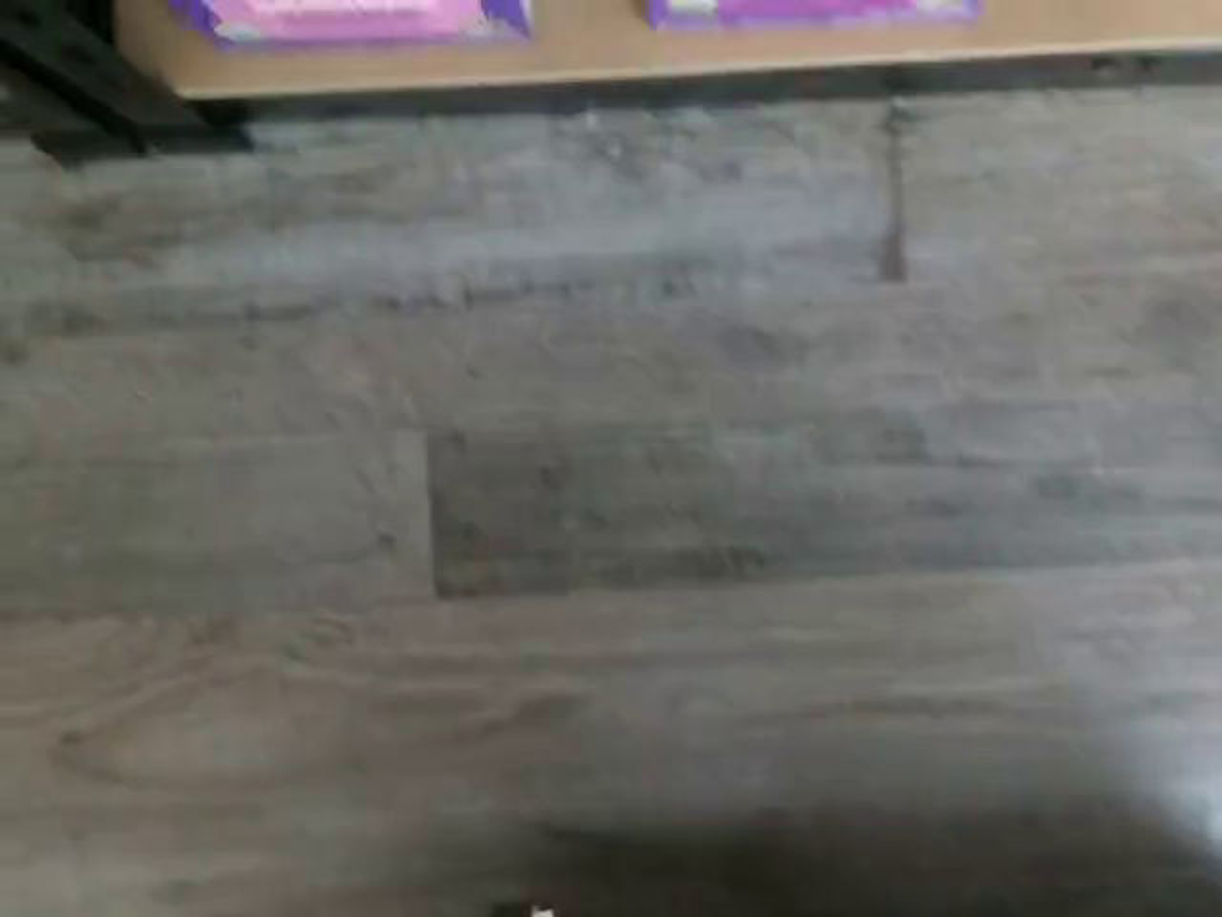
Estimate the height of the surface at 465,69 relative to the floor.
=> 7.1 cm.
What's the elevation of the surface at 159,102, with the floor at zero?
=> 6.9 cm.
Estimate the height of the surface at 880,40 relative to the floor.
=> 7.1 cm.
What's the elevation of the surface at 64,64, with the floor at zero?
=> 12.0 cm.
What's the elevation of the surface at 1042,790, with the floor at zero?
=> 0.0 cm.
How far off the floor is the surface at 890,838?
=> 0.0 cm.
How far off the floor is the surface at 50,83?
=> 9.2 cm.
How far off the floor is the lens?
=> 56.8 cm.
